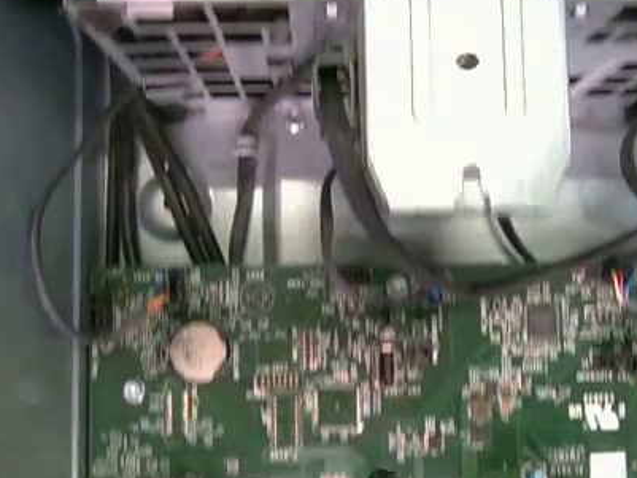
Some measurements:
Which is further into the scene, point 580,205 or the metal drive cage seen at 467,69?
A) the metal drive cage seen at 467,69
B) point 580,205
B)

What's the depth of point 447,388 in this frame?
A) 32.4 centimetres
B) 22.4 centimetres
B)

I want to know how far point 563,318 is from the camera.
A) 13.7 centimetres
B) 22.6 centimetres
B)

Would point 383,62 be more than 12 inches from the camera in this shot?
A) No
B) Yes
A)

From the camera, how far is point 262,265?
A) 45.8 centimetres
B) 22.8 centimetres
B)

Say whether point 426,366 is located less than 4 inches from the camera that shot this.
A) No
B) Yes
A)

